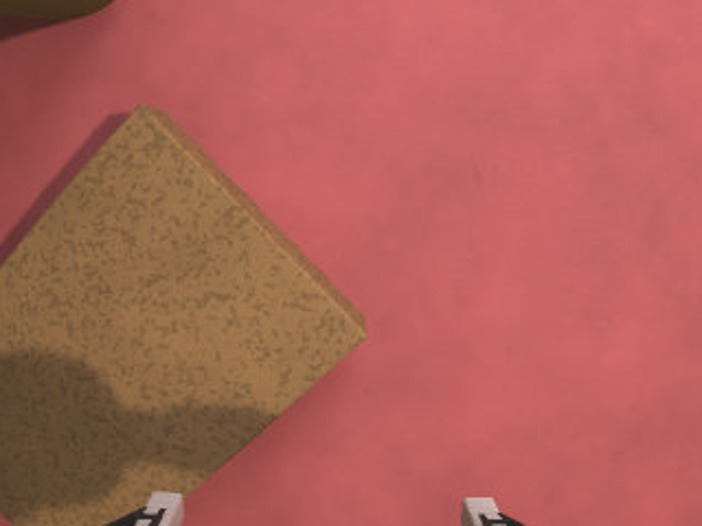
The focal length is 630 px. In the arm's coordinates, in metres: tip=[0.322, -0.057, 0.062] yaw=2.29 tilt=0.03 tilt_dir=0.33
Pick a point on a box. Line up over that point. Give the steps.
Box: pixel (130, 340)
Spot straight below the gripper: (327, 370)
Offset right in the picture ~ -0.072 m
Offset up in the picture ~ 0.021 m
Picture right, in the arm's axes = (cos(yaw), sin(yaw)) = (cos(2.29), sin(2.29)) = (-0.659, 0.752)
Picture up, in the arm's axes = (-sin(yaw), cos(yaw)) = (-0.752, -0.659)
Move = offset right * picture right + offset up * picture up = -0.072 * (-0.659, 0.752) + 0.021 * (-0.752, -0.659) = (0.032, -0.068) m
Target = tip + move = (0.322, -0.057) + (0.032, -0.068) = (0.354, -0.125) m
Distance to move = sqrt(0.032**2 + (-0.068)**2) = 0.075 m
Lined up already (within 0.02 m)? 0.075 >= 0.02, so no
